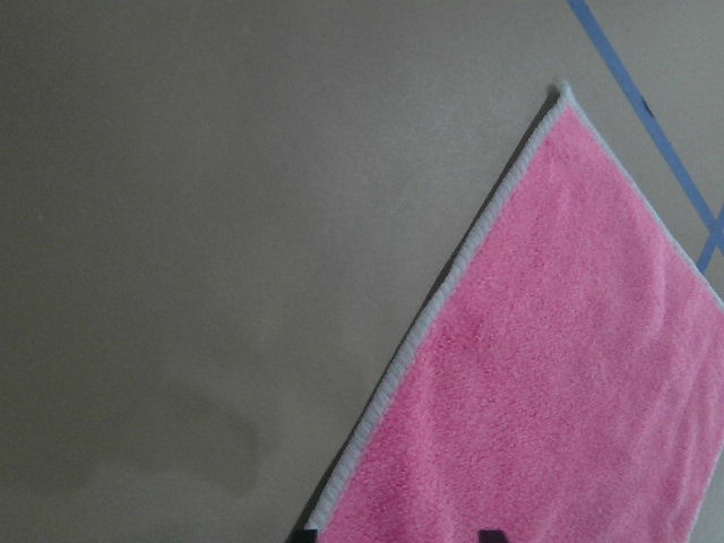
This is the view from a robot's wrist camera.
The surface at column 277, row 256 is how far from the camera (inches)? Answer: 7.3
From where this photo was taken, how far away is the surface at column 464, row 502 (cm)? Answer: 22.9
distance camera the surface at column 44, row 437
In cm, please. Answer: 15.4
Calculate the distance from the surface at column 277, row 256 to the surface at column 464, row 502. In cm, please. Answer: 13.7
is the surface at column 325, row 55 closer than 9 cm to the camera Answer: nope
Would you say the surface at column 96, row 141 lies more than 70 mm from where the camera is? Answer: yep
